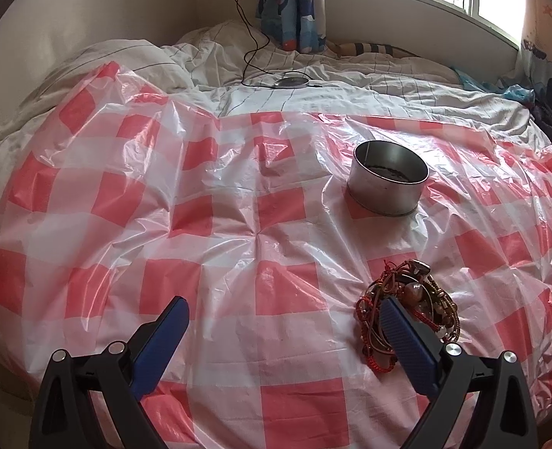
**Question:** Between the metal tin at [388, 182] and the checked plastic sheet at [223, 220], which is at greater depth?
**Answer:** checked plastic sheet

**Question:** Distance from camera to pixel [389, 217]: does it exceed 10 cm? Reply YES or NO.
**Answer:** YES

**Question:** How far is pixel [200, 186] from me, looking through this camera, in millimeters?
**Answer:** 284

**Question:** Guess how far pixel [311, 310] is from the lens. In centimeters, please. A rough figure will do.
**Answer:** 17

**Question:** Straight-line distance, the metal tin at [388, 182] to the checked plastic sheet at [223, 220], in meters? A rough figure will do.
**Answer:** 0.19

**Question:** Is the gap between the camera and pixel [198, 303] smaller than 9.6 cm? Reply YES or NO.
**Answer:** NO

